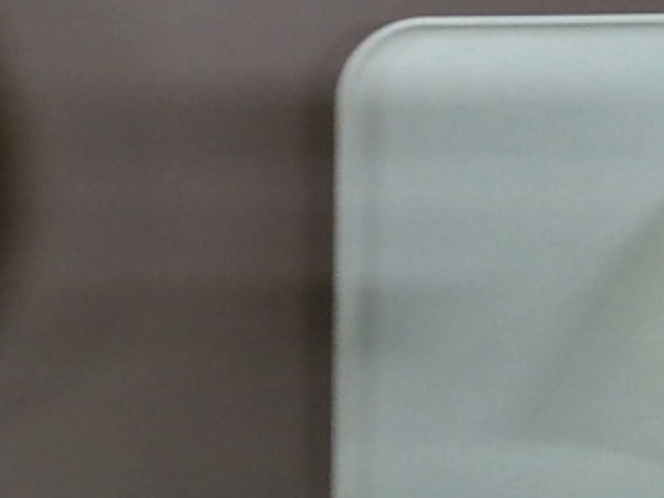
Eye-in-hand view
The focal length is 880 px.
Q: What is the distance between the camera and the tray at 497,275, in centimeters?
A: 40.2 cm.
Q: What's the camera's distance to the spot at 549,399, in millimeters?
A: 422 mm.
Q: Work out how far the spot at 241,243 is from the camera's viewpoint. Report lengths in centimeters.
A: 39.6 cm.
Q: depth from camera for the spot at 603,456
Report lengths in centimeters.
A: 43.2 cm.
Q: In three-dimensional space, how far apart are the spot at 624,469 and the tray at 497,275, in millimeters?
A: 118 mm.
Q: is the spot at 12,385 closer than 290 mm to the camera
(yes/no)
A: No.
